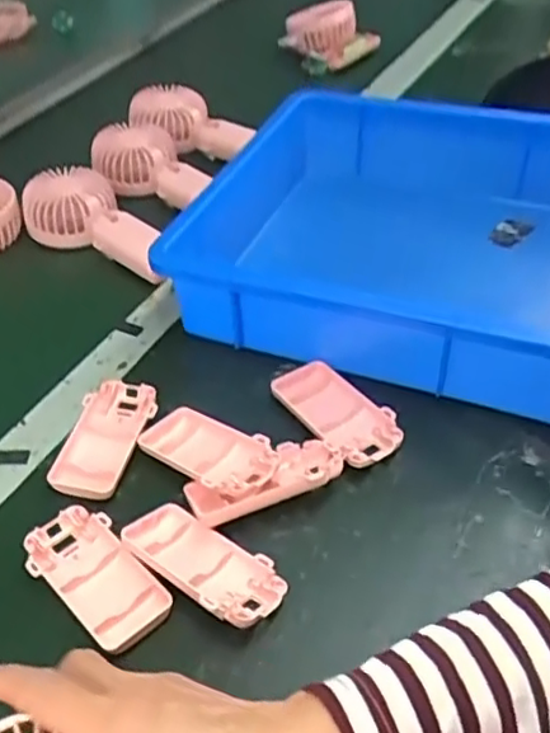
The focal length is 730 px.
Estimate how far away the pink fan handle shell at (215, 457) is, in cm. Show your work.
Opposite edges: (146, 430), (272, 478)
Actual span ≈ 8.7 cm
Span in the image = sqrt((272 - 146)^2 + (478 - 430)^2) = 135 px
Depth = focal length * actual span / span in the image = 730 * 8.7 / 135 = 47.0 cm
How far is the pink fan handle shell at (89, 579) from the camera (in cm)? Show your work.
Opposite edges: (48, 522), (143, 638)
Actual span ≈ 8.6 cm
Span in the image = sqrt((143 - 48)^2 + (638 - 522)^2) = 150 px
Depth = focal length * actual span / span in the image = 730 * 8.6 / 150 = 41.9 cm
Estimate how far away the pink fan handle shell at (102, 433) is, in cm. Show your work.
Opposite edges: (131, 384), (74, 497)
Actual span ≈ 8.6 cm
Span in the image = sqrt((131 - 74)^2 + (497 - 384)^2) = 127 px
Depth = focal length * actual span / span in the image = 730 * 8.6 / 127 = 49.4 cm
